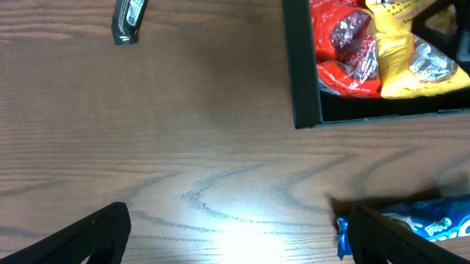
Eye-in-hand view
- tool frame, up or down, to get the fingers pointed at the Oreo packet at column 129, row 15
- Up
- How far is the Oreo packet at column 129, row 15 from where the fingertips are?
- 11.1 in
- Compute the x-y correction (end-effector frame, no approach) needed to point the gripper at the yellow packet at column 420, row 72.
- Right by 7.3 in, then up by 0.9 in
